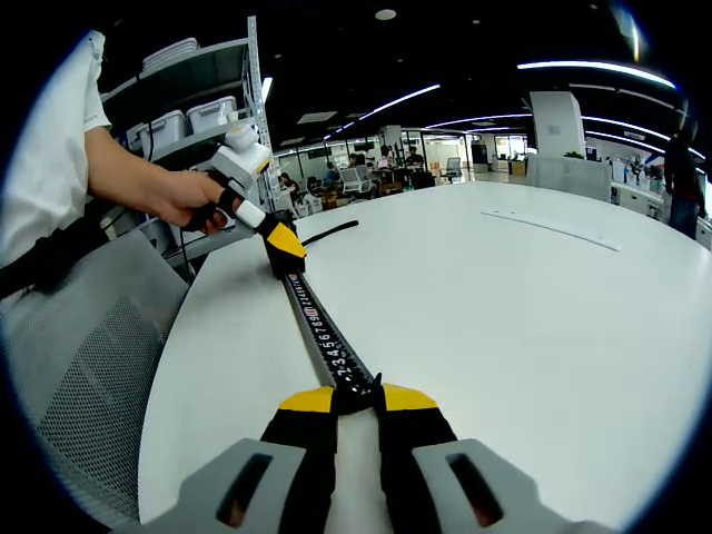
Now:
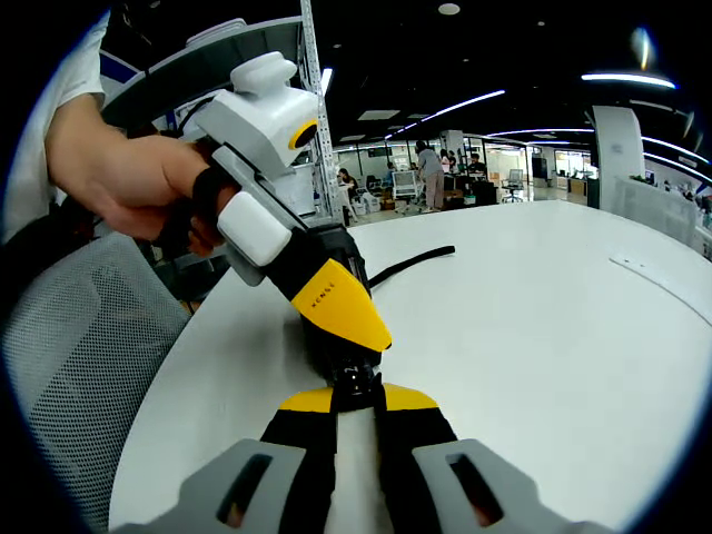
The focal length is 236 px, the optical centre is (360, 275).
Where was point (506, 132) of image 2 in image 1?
[445, 123]
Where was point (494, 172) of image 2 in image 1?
[434, 163]
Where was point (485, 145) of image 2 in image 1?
[424, 137]
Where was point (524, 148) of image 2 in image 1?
[463, 136]
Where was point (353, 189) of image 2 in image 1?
[295, 192]
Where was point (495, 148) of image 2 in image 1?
[434, 139]
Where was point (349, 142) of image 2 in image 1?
[289, 146]
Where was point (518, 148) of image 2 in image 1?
[458, 137]
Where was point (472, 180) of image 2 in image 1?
[410, 172]
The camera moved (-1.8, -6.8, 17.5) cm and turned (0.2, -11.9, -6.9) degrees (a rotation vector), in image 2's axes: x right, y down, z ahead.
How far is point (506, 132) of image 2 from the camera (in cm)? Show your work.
In image 1: (445, 123)
Lens distortion: too large to triangulate
Depth by eye ≈ 442.7 cm
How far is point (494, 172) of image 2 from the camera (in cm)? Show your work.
In image 1: (434, 163)
Lens distortion: too large to triangulate
Depth by eye ≈ 469.2 cm
